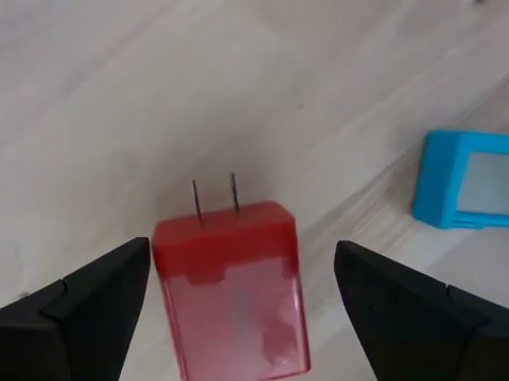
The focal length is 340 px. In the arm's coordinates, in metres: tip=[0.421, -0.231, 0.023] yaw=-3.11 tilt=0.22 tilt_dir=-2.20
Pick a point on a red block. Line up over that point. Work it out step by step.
Red block: at (231, 291)
Going straight down, the gripper lands at: (240, 253)
Offset right in the image ≈ -0.003 m
Offset up in the image ≈ -0.012 m
Image right, in the arm's axes = (cos(yaw), sin(yaw)) = (cos(-3.11), sin(-3.11)) = (-1.000, -0.032)
Image up, in the arm's axes = (-sin(yaw), cos(yaw)) = (0.032, -1.000)
Move = offset right × image right + offset up × image up = -0.003 × (-1.000, -0.032) + (-0.012) × (0.032, -1.000) = (0.003, 0.012) m
New position = tip + move = (0.421, -0.231) + (0.003, 0.012) = (0.424, -0.219) m
Distance to move = √(0.003² + 0.012²) = 0.012 m
Lined up before the move (within 0.02 m)? 0.012 < 0.02, so yes
